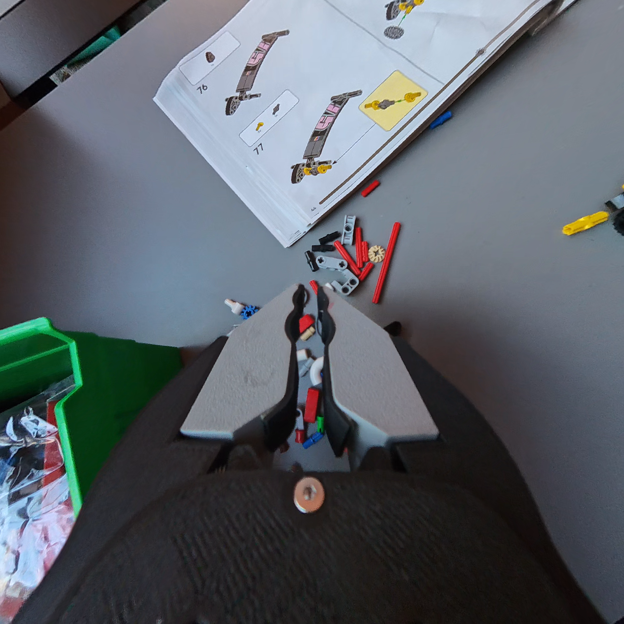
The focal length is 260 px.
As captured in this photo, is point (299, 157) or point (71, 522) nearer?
point (71, 522)

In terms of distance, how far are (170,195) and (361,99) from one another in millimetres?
172

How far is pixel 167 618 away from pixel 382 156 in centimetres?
23.3

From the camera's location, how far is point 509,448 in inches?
6.81

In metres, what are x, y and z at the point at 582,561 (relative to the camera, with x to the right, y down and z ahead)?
(0.166, 0.154, 0.161)

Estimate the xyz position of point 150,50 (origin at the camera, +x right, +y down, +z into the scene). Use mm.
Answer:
(-149, -240, 241)

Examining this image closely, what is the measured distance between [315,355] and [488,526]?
0.494 feet

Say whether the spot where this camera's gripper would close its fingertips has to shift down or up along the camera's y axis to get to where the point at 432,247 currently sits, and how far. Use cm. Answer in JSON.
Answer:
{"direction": "up", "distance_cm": 3.3}

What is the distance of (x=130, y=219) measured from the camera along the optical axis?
224 mm

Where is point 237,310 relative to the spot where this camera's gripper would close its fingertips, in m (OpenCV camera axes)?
(-0.056, 0.014, 0.045)

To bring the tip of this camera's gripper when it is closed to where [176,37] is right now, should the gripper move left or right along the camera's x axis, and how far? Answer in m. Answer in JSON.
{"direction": "left", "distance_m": 0.123}

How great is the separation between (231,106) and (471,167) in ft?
0.660

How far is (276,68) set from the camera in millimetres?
218

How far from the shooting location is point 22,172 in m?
0.242

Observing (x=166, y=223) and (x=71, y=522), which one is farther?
(x=166, y=223)

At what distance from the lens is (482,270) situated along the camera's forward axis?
0.188 m

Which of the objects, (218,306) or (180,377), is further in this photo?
(218,306)

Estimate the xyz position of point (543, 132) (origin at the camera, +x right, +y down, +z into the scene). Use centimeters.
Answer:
(17.1, -13.3, 19.3)

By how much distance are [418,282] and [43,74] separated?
401 mm

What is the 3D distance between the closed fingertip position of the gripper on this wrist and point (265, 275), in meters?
0.066

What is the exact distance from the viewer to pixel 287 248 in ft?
0.677

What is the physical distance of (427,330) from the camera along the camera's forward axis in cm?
18.8

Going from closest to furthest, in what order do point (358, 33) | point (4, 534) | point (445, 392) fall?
point (445, 392)
point (4, 534)
point (358, 33)

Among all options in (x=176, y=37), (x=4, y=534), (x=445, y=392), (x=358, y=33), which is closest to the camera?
(x=445, y=392)

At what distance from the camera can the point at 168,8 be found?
9.58 inches

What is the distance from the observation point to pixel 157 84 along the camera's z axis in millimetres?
236

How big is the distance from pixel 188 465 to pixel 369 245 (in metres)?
0.180
